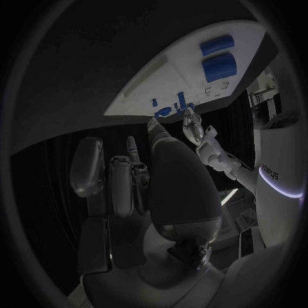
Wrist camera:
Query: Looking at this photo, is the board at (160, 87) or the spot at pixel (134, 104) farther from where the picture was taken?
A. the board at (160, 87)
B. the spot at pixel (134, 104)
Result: B
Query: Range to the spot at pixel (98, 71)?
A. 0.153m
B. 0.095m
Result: B
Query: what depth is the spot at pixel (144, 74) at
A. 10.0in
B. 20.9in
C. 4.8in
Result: C
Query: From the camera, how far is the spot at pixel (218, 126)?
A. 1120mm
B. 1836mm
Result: A
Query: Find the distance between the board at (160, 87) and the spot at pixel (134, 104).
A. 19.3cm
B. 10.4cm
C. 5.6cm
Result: B
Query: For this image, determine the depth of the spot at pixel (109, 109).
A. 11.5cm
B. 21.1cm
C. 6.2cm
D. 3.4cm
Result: B
